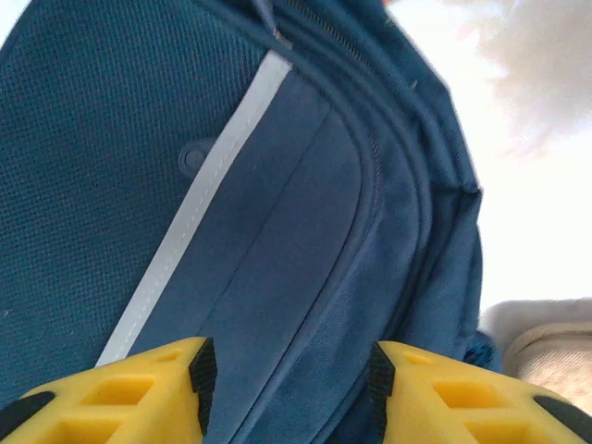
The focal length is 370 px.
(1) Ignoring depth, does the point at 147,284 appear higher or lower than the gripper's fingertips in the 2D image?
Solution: The point at 147,284 is higher in the 2D image.
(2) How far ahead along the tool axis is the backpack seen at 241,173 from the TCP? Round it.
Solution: The backpack seen at 241,173: 2 inches.
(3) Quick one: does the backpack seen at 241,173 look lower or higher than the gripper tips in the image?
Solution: In the image, the backpack seen at 241,173 appears higher than the gripper tips.
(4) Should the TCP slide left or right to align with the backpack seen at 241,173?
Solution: The backpack seen at 241,173? left.
